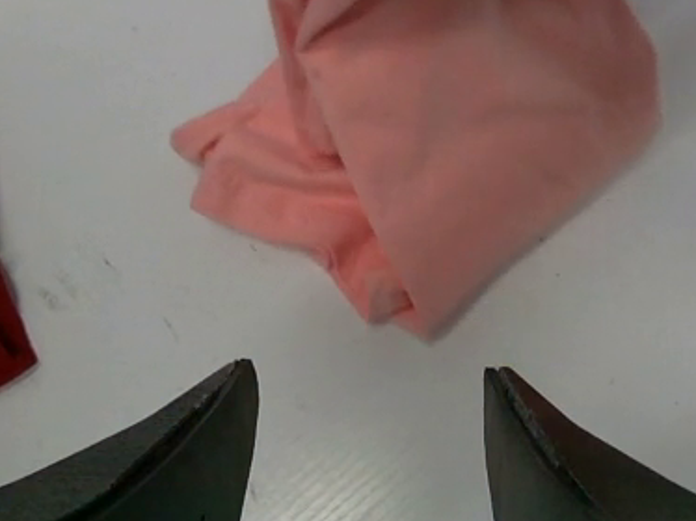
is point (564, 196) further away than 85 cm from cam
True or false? false
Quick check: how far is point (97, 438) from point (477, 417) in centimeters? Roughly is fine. 20
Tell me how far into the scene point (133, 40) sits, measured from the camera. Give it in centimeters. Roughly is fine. 50
